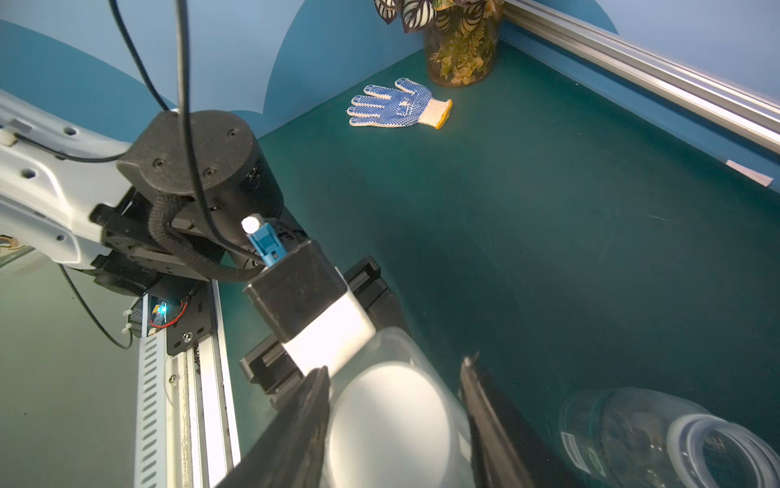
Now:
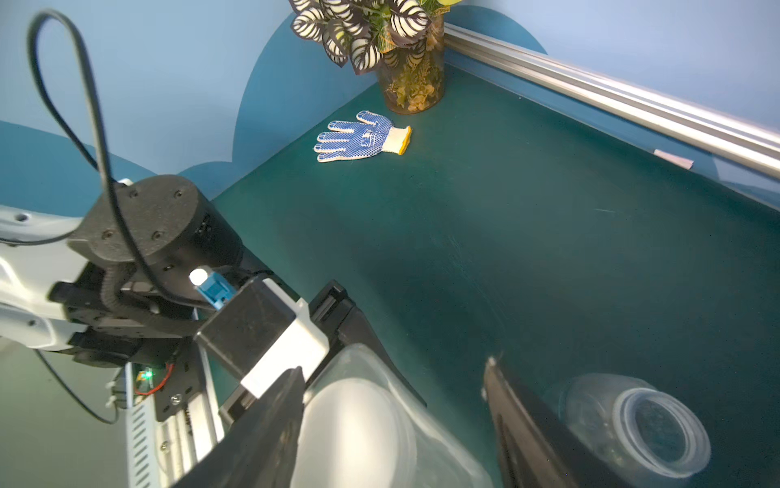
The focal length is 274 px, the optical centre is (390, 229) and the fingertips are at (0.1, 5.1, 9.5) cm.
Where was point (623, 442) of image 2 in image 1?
[678, 469]
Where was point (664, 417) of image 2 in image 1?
[736, 451]
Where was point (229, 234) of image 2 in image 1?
[273, 185]
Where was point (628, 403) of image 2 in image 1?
[694, 430]
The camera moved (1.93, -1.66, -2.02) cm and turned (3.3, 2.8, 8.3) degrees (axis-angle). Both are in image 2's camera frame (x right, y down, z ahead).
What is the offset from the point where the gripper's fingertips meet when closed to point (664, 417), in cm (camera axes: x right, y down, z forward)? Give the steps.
Match in image 1: (736, 451)
Lens distortion: small
Without the rotation = (736, 451) rotated by (-3.3, -2.8, -8.3) degrees = (745, 412)
Shift in x = 745 − 664 = 81 px
Pixels from centre = 745 − 390 = 355 px
Depth = (focal length × move right − pixels from centre × move ahead) ÷ shift = (274 × 1.93 − 355 × (-2.02)) ÷ 81 = (528.82 − (-717.1)) ÷ 81 = 1245.92 ÷ 81 = 15.4 cm
Right of the camera ≈ 15.4 cm
Down from the camera ≈ 9.9 cm
Offset = (right, down, depth) − fingertips = (15.4, 9.9, 15.4) − (0.1, 5.1, 9.5) = (15.3, 4.8, 5.9) cm
Is that point where the fingertips would close? no
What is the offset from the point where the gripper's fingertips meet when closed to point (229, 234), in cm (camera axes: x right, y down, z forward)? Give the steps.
Match in image 1: (273, 185)
Lens distortion: small, but non-square pixels can throw off triangulation
Depth ≈ 21.3 cm
Right of the camera = (x − centre x) × depth ÷ focal length = (229 − 390) × 21.3 ÷ 274 = -12.5 cm
Down from the camera = (y − centre y) × depth ÷ focal length = (234 − 229) × 21.3 ÷ 274 = 0.4 cm
Offset = (right, down, depth) − fingertips = (-12.5, 0.4, 21.3) − (0.1, 5.1, 9.5) = (-12.6, -4.7, 11.8) cm
Is that point where the fingertips would close? no
